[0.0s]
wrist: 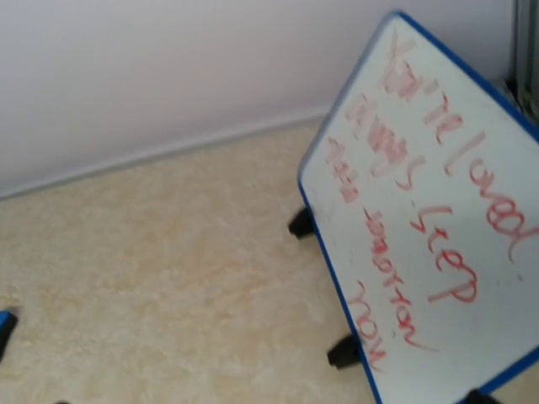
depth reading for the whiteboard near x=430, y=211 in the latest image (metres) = 0.286
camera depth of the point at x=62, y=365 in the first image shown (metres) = 0.439
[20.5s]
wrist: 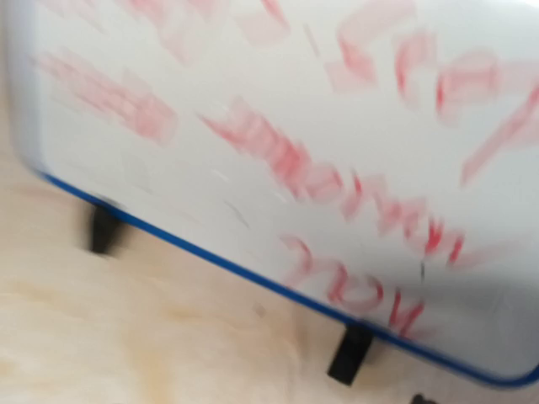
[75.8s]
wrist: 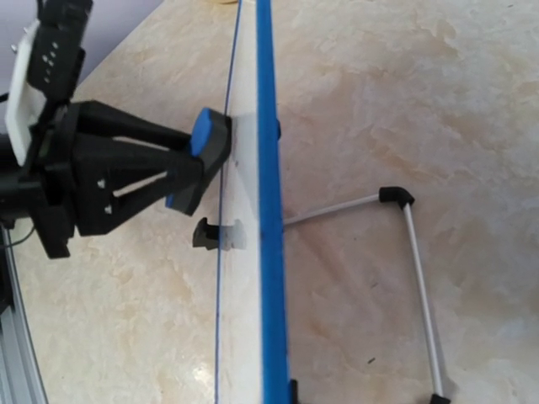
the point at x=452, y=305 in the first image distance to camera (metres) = 0.255
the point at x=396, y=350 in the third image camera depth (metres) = 0.249
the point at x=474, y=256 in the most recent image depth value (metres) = 0.252
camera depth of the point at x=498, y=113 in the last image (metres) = 0.285
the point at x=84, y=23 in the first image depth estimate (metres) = 0.499
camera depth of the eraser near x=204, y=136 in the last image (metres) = 0.263
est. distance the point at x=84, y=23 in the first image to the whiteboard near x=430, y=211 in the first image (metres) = 0.468
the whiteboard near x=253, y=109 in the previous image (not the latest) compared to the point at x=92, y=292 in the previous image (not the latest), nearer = whiteboard near x=253, y=109 in the previous image (not the latest)
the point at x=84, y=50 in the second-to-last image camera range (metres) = 0.178
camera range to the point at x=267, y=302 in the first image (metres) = 0.410
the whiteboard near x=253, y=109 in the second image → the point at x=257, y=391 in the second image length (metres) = 0.136
